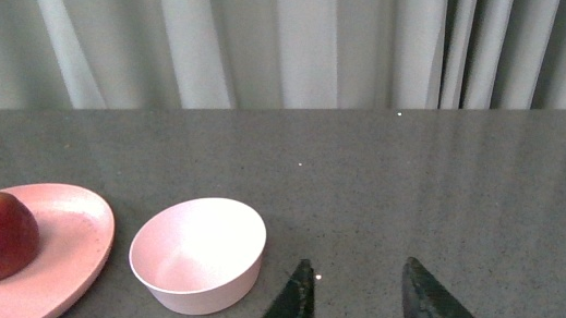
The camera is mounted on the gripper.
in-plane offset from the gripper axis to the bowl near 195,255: Left: 0.13 metres, down: 0.21 metres.
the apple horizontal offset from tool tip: Left: 0.29 metres.
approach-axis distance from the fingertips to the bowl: 0.25 metres.
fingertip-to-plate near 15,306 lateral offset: Left: 0.28 metres.
